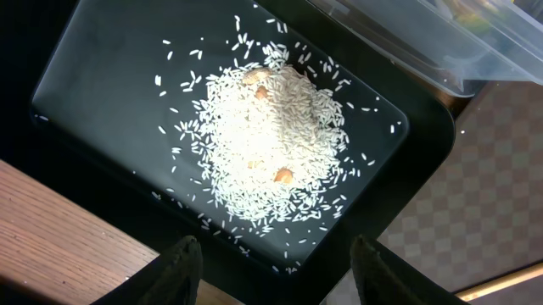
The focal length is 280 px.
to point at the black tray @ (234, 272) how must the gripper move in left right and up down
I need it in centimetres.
left by 3 / down by 11

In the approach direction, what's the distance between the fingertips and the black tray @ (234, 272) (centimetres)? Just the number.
8

